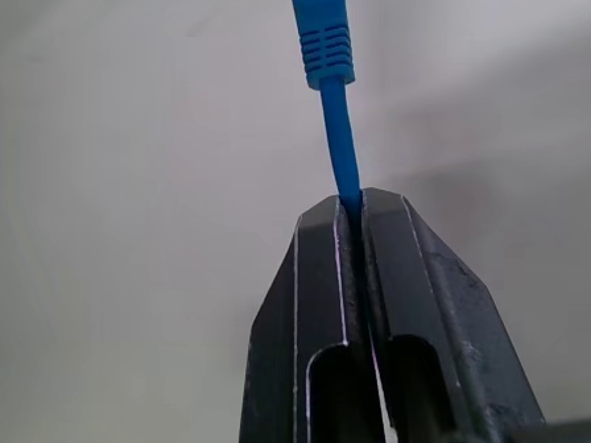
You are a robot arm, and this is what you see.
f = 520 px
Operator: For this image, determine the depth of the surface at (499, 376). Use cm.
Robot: 6 cm.
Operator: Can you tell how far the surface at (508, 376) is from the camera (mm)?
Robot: 61 mm.
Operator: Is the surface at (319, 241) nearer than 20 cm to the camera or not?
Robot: Yes.
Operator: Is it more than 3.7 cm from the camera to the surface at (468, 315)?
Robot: Yes.
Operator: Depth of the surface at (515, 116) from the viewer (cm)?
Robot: 12 cm.
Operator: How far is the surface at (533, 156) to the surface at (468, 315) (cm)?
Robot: 7 cm.
